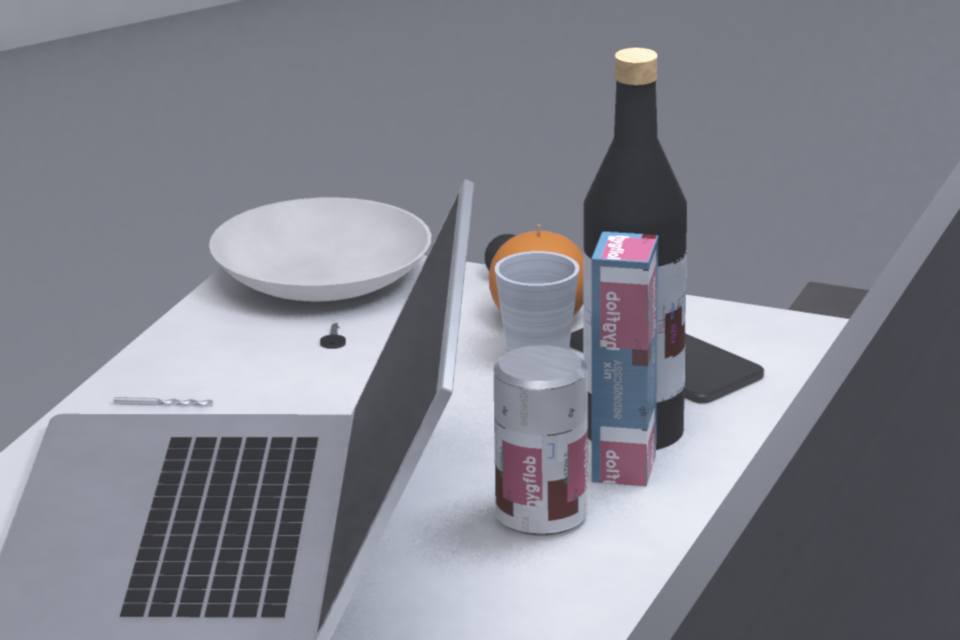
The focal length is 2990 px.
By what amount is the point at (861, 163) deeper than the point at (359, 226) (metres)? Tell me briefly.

Roughly 2.16 metres.

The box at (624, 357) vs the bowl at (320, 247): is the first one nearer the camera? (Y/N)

Y

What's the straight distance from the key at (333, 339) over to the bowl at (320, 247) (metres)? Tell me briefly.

Roughly 0.18 metres.

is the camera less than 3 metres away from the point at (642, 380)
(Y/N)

Y

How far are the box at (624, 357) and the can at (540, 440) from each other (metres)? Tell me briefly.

Close to 0.10 metres.

